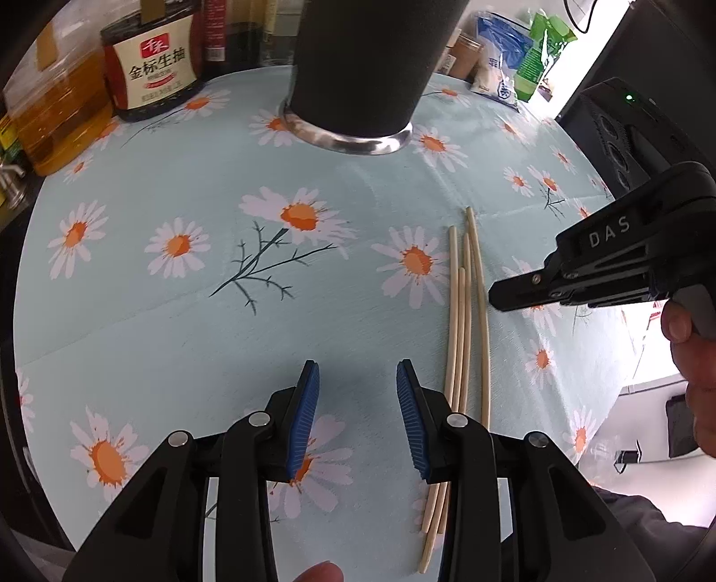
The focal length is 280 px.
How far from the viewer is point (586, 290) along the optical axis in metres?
0.131

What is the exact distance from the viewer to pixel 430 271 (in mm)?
165

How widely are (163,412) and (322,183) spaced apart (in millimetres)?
165

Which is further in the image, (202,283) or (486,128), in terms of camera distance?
(486,128)

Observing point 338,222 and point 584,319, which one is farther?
point 584,319

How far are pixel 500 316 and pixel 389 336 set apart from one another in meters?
0.083

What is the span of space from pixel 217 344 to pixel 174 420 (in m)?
0.046

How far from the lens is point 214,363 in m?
0.118

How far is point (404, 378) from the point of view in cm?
10.7

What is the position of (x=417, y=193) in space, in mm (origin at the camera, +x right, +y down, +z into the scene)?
(42, -77, 187)

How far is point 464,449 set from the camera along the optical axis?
0.064 m

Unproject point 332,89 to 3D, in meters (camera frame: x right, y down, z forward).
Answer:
(-0.018, -0.140, 0.145)

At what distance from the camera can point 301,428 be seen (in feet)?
0.272

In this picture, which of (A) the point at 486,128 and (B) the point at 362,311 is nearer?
(B) the point at 362,311

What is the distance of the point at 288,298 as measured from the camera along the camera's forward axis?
139 millimetres

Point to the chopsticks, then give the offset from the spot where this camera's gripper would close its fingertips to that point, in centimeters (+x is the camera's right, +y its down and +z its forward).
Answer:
(466, 314), offset (6.6, -2.6, 3.0)

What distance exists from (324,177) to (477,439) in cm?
17.1

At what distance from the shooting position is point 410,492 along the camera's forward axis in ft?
0.386
